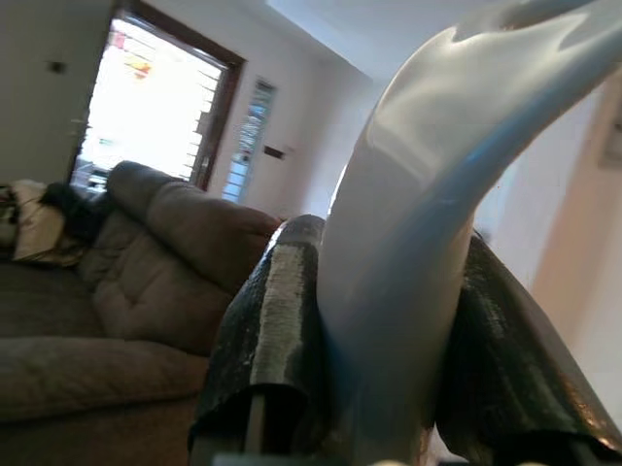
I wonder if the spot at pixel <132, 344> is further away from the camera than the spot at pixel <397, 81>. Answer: Yes.
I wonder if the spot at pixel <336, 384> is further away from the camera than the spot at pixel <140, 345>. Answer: No.
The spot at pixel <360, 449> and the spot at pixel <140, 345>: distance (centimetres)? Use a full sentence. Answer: The vector from the spot at pixel <360, 449> to the spot at pixel <140, 345> has a length of 99.8 centimetres.
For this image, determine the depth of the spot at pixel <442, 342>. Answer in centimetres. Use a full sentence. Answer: The distance between the camera and the spot at pixel <442, 342> comes out to 5.8 centimetres.
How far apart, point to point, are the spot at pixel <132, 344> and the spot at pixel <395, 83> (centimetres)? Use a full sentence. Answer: The spot at pixel <132, 344> and the spot at pixel <395, 83> sit about 101.1 centimetres from each other.
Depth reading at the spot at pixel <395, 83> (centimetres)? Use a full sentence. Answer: Measured from the camera, the spot at pixel <395, 83> is 6.5 centimetres away.
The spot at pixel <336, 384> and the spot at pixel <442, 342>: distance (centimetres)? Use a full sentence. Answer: The vector from the spot at pixel <336, 384> to the spot at pixel <442, 342> has a length of 1.7 centimetres.
